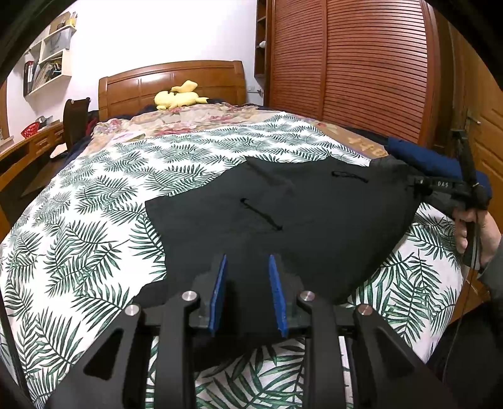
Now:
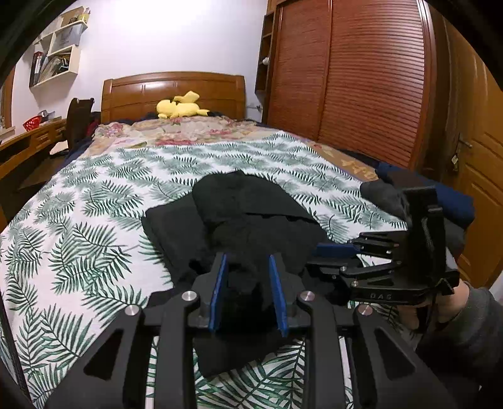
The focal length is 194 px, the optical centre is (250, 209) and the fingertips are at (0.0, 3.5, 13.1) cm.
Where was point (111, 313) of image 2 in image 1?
[98, 315]
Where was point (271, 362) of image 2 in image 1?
[269, 373]
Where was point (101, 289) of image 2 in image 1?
[90, 289]
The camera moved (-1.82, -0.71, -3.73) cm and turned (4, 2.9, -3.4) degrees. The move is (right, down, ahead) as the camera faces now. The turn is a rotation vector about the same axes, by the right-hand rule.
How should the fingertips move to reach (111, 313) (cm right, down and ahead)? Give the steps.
Same point in image 1: (98, 315)
Lens distortion: too large to triangulate
Estimated depth ≈ 16.4 cm
Right of the camera ≈ -16.8 cm
Down from the camera ≈ 12.6 cm
Offset = (right, down, depth) - fingertips = (-16.8, 12.6, 16.4) - (0.0, 3.5, 13.1) = (-16.8, 9.1, 3.3) cm
Between the fingers? no
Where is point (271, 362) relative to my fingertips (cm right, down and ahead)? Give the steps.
Same point in image 1: (269, 373)
Lens distortion: too large to triangulate
Estimated depth ≈ 14.1 cm
Right of the camera ≈ 2.0 cm
Down from the camera ≈ 14.5 cm
Offset = (right, down, depth) - fingertips = (2.0, 14.5, 14.1) - (0.0, 3.5, 13.1) = (2.0, 11.0, 1.0) cm
Between the fingers? no
